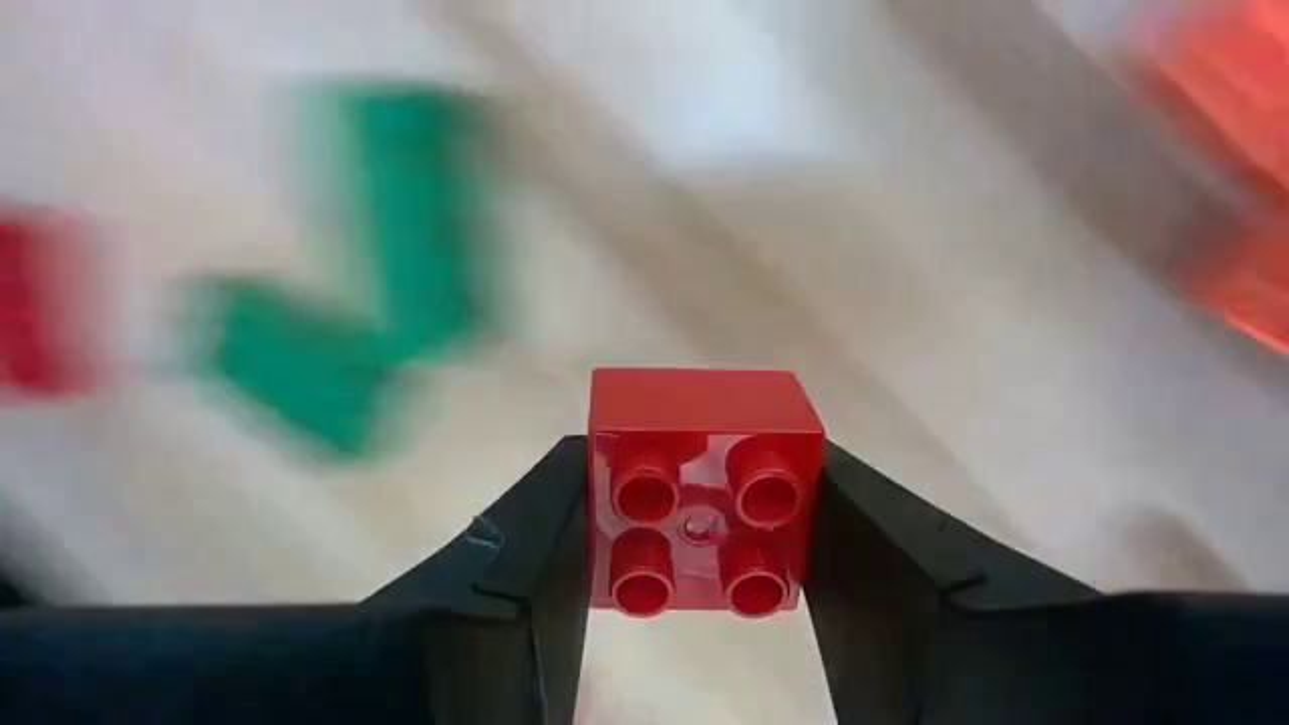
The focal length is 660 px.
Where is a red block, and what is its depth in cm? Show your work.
Location: (703, 490)
Edges: (703, 608), (707, 370)
Size in the image = √((707 - 703)² + (608 - 370)²) = 238 px
Physical size ≈ 3.5 cm
Distance from the camera = focal length × physical size / size in the image = 660 × 3.5 / 238 = 9.7 cm
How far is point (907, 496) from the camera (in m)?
0.082
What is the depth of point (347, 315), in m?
0.212
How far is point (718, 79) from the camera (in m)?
0.152
